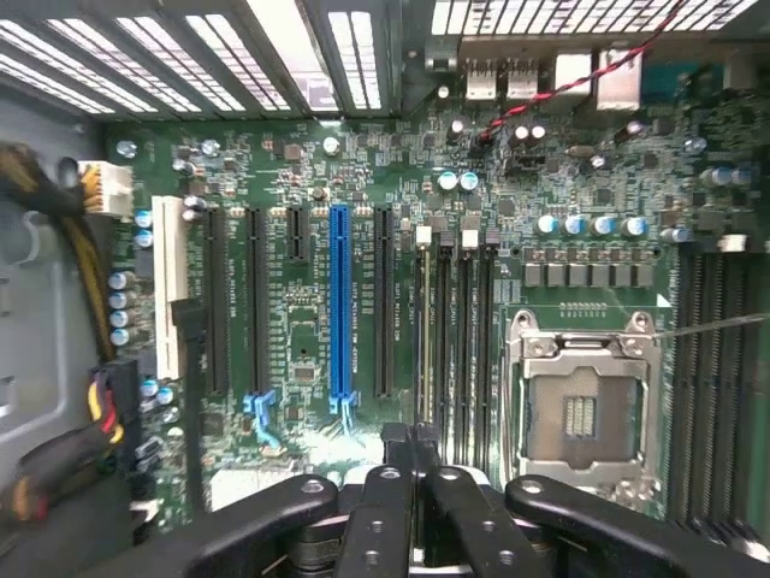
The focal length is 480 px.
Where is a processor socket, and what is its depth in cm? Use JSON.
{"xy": [581, 414], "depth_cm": 22.9}
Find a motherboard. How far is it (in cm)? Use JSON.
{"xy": [426, 267], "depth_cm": 21.6}
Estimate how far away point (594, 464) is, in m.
0.228
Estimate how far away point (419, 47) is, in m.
0.193
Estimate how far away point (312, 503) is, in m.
0.094
